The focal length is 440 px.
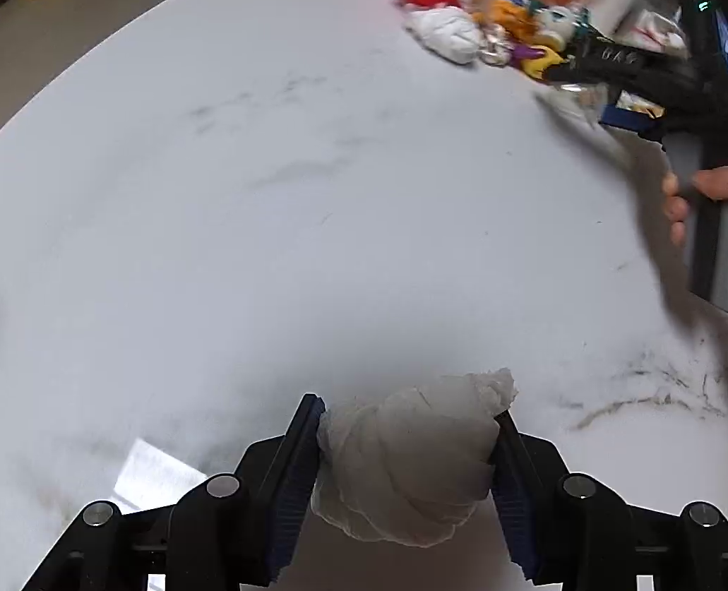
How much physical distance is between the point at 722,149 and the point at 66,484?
1.200 ft

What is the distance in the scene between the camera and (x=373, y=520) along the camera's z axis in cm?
10.3

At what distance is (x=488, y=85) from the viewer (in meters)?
0.30

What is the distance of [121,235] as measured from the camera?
178 mm

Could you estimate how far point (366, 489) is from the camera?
0.337ft

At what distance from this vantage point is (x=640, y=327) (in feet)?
0.75

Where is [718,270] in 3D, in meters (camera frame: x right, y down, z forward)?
(0.197, -0.015, 0.183)

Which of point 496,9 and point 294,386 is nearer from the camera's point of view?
point 294,386

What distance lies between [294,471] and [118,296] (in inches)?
4.87

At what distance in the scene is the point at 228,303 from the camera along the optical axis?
0.18m

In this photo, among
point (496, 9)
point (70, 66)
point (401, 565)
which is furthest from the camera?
point (496, 9)

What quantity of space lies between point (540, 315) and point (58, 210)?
254mm

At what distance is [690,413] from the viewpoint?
21.0cm

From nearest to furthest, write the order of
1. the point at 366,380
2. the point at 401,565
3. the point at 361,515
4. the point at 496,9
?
1. the point at 361,515
2. the point at 401,565
3. the point at 366,380
4. the point at 496,9

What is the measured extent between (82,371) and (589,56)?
1.057ft

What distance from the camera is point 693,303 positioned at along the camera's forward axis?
0.26m

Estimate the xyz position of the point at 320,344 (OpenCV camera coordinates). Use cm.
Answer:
(-1.8, 2.0, 17.9)

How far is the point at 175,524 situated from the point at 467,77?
1.105ft

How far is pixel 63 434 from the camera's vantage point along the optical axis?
0.443ft

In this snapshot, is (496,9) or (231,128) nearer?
(231,128)

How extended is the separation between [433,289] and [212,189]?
4.67 inches

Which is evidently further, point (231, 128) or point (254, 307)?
point (231, 128)

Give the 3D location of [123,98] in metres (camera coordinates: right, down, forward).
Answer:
(-0.148, -0.118, 0.215)
